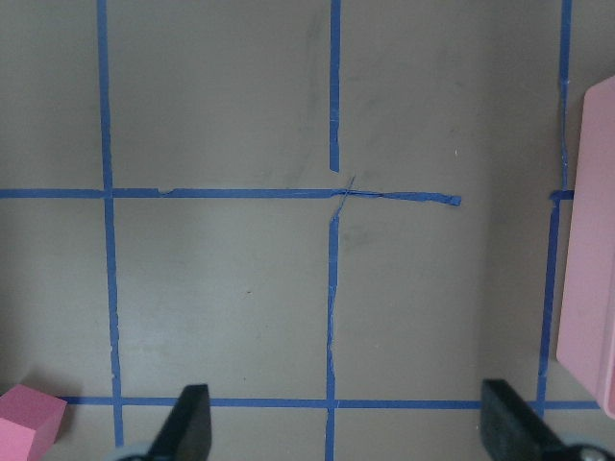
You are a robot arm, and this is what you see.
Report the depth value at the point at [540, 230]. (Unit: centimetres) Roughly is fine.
48 centimetres
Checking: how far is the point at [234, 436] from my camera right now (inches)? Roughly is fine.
20 inches
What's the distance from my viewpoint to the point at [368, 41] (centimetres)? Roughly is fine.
46 centimetres
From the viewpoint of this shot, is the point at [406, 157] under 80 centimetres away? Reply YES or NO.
YES
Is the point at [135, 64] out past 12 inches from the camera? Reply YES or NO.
YES
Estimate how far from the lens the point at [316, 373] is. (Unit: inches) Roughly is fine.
20 inches
